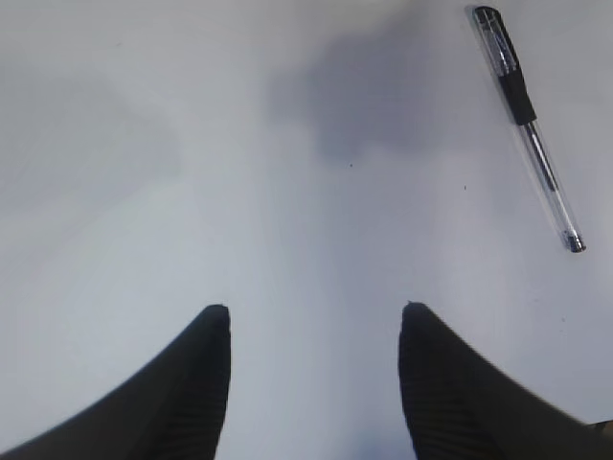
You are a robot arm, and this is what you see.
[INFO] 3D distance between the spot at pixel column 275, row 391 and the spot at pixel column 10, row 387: 14.0 cm
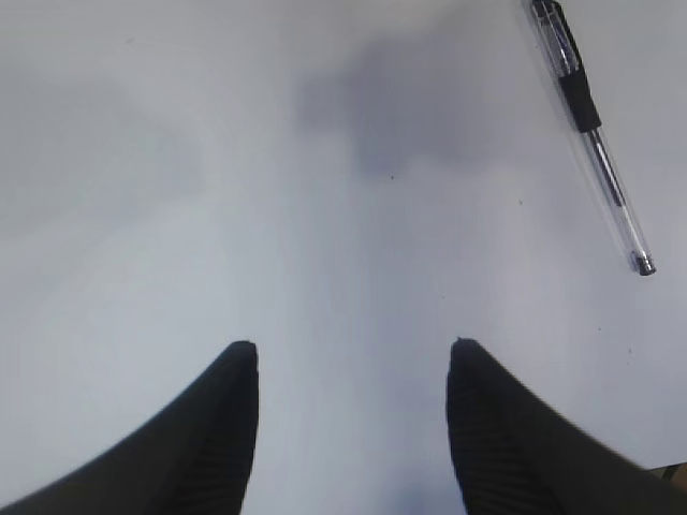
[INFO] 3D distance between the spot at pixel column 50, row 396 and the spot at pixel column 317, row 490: 13.7 cm
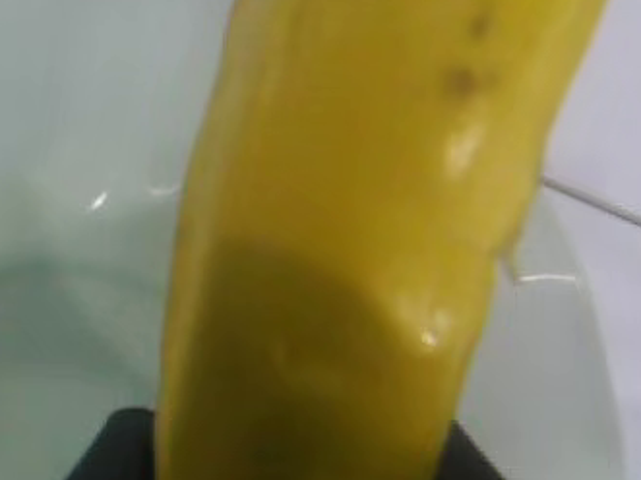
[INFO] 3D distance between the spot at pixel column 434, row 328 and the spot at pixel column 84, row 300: 12.6 cm
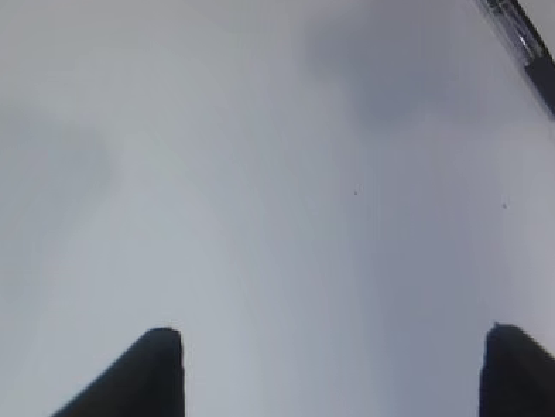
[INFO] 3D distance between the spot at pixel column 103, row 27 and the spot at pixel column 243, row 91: 6.6 cm
